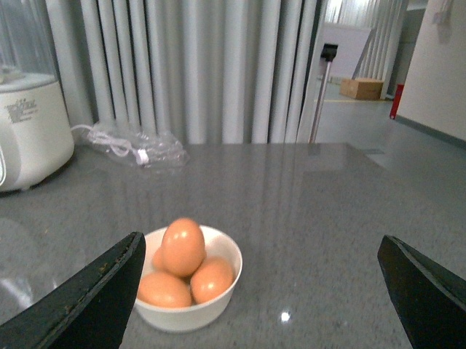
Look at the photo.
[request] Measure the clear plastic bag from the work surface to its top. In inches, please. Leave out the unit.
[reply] 1.9
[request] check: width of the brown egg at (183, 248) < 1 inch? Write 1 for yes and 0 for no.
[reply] 0
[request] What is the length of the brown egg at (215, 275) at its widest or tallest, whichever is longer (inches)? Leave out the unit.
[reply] 1.9
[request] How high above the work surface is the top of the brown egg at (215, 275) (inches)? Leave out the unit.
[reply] 1.8
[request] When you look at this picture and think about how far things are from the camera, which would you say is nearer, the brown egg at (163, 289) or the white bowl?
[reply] brown egg
